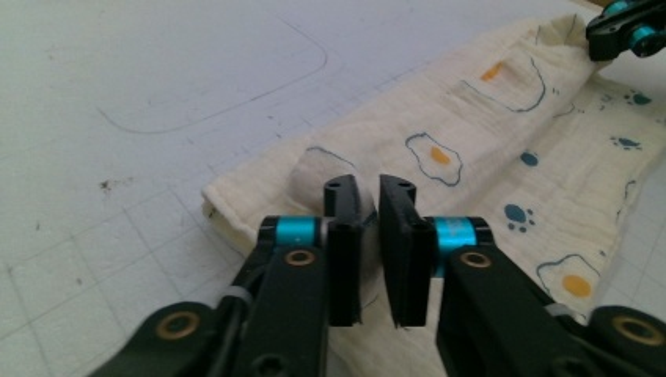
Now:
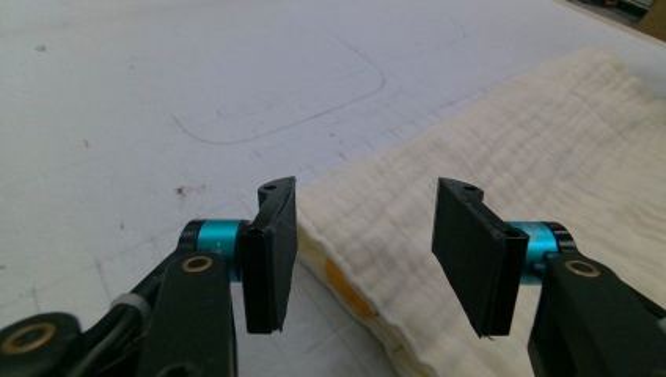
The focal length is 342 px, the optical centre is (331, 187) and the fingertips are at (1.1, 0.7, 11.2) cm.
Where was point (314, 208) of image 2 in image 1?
[238, 195]
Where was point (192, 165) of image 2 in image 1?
[119, 158]
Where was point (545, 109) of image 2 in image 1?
[480, 79]
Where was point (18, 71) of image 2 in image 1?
out of view
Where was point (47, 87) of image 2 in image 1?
out of view
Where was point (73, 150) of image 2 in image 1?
out of view
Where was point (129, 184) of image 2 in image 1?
[47, 182]
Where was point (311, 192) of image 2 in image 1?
[236, 178]
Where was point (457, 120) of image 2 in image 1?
[394, 94]
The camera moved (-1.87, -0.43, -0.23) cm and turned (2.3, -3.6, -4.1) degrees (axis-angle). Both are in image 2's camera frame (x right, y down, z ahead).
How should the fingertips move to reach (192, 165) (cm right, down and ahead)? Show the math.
Same point in image 1: (119, 158)
Lens distortion: small
Corrected for the turn = (119, 158) rotated by (-2.3, 3.6, 4.1) degrees = (150, 159)
Shift in x = 150 - 192 = -42 px
Pixels from centre = 150 - 331 = -181 px
Depth = (focal length * move right - pixels from centre * move ahead) / shift = (342 * (-1.87) - (-181) * (-0.23)) / (-42) = (-639.54 - 41.63) / (-42) = -681.17 / (-42) = 16.2 cm
Right of the camera = (x - centre x) * depth / focal length = (192 - 331) * 16.2 / 342 = -6.6 cm
Down from the camera = (y - centre y) * depth / focal length = (165 - 187) * 16.2 / 342 = -1.0 cm
Offset = (right, down, depth) - fingertips = (-6.6, -1.0, 16.2) - (1.1, 0.7, 11.2) = (-7.7, -1.7, 5.0) cm
Between the fingers? no
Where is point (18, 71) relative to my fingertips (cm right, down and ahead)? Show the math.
Same point in image 1: out of view, so can't triangulate
Depth by eye ≈ 19.4 cm
Right of the camera ≈ -18.0 cm
Down from the camera ≈ -6.6 cm
Offset = (right, down, depth) - fingertips = (-18.0, -6.6, 19.4) - (1.1, 0.7, 11.2) = (-19.1, -7.3, 8.2) cm
Between the fingers? no
